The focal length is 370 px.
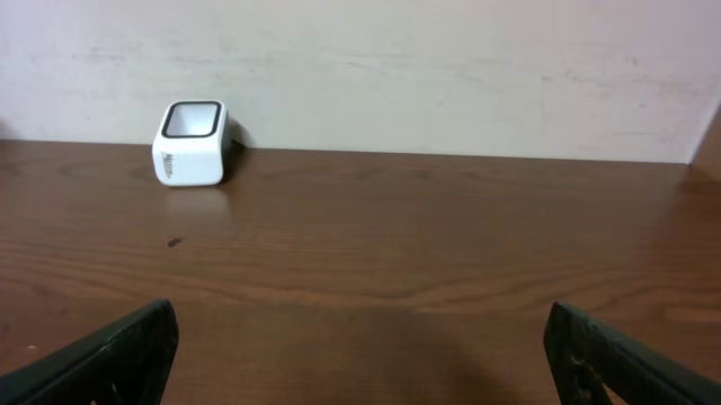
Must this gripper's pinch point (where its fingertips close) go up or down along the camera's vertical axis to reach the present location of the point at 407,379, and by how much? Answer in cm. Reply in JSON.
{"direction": "down", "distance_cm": 9.4}

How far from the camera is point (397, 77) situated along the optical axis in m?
0.552

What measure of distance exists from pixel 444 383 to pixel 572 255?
0.222 m

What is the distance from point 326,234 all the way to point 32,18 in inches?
21.62

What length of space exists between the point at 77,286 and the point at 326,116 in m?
0.393

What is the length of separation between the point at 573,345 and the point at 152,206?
47.8cm

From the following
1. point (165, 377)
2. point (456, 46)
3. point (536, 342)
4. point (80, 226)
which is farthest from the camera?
point (456, 46)

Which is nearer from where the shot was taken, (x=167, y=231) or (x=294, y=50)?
(x=167, y=231)

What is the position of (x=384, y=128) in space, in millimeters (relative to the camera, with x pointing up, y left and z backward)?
(117, -45, -594)

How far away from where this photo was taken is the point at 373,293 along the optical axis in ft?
1.095

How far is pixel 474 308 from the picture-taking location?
321 millimetres

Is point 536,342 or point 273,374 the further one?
point 536,342

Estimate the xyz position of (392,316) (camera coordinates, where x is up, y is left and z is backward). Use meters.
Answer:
(-0.099, -0.030, -0.311)

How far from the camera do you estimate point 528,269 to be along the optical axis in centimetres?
36.7

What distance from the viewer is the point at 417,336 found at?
0.962ft

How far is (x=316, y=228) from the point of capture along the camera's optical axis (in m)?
0.418

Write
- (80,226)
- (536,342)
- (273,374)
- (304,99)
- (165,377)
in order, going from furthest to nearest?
1. (304,99)
2. (80,226)
3. (536,342)
4. (273,374)
5. (165,377)

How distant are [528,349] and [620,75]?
47.1cm

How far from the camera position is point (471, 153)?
0.610 meters

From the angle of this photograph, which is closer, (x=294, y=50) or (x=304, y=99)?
(x=294, y=50)

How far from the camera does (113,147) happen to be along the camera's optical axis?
600 millimetres

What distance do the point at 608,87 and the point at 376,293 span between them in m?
0.492

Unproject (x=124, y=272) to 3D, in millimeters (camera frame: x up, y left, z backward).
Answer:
(-69, 224, -348)

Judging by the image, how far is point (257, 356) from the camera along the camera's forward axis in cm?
27.5

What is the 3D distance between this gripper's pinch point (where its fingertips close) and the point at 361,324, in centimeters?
21.9

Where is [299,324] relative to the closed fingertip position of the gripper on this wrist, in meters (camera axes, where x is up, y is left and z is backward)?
(-0.067, 0.048, -0.207)

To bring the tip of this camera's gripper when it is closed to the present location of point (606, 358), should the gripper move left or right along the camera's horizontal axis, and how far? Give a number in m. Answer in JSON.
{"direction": "right", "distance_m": 0.050}
